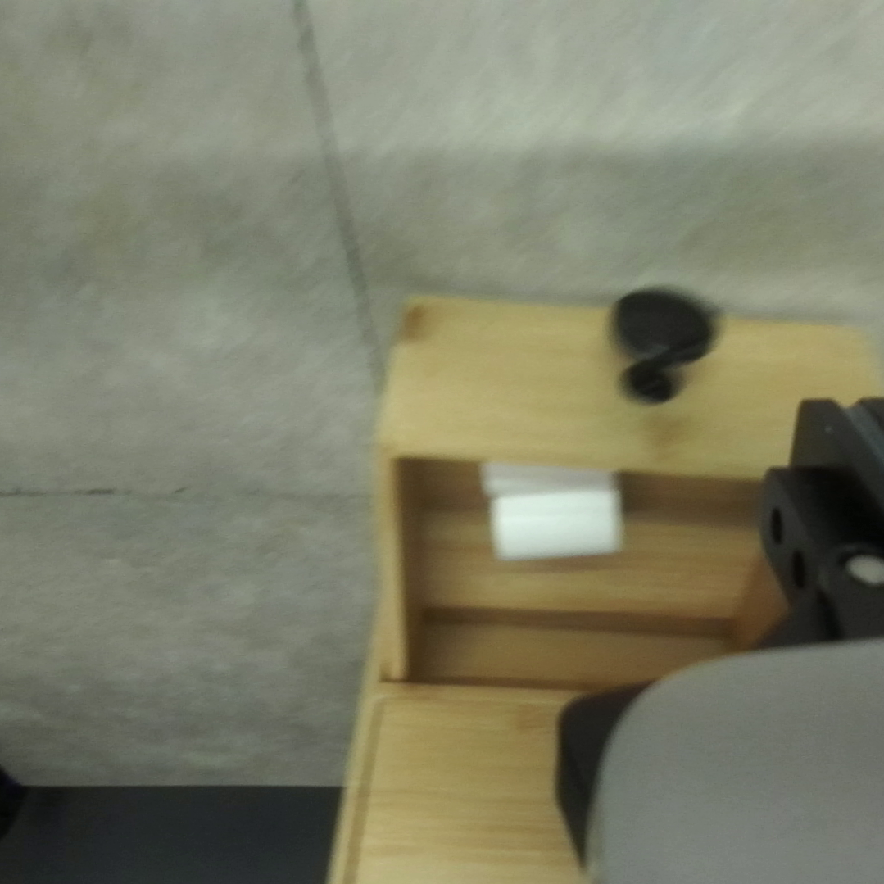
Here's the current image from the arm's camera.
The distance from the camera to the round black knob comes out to 24.8 cm.
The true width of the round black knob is 2.7 cm.
